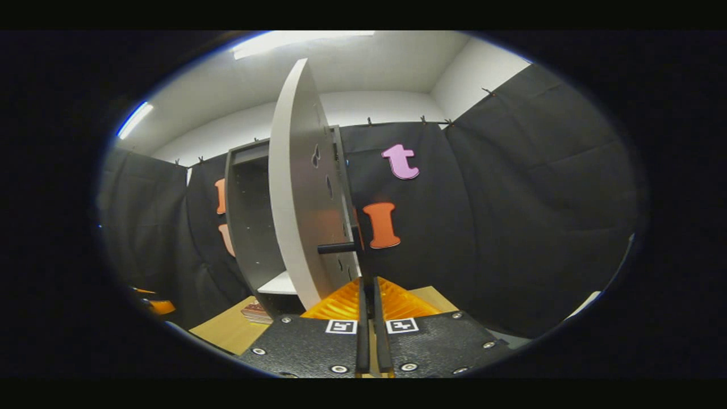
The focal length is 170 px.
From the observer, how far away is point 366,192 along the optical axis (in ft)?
2.955

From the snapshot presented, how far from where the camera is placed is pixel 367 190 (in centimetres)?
90.1

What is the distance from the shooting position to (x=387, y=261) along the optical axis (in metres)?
0.904

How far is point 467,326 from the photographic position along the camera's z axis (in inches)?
2.13

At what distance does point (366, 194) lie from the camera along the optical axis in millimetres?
901

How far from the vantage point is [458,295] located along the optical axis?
0.891 metres

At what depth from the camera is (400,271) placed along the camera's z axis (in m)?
0.903

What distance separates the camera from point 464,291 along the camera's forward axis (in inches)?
34.92

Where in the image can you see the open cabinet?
(247,221)

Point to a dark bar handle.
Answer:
(338, 248)
